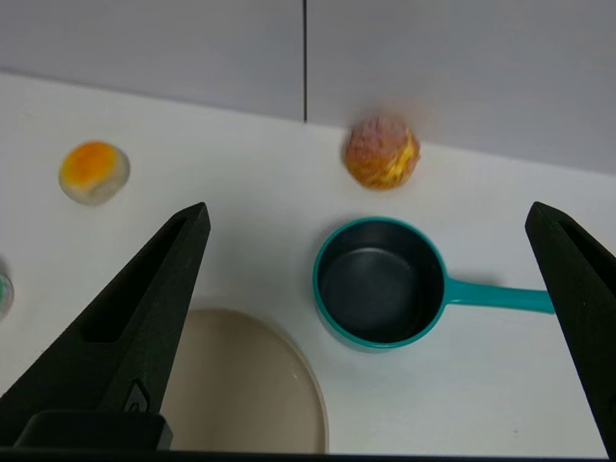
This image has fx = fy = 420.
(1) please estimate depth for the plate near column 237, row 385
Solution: 36.5 cm, roughly.
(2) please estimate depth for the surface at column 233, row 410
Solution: 35.7 cm, roughly.
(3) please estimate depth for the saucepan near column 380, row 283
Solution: 40.5 cm, roughly.
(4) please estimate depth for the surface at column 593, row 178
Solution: 46.9 cm, roughly.
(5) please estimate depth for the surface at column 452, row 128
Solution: 45.3 cm, roughly.
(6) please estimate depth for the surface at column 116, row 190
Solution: 44.7 cm, roughly.
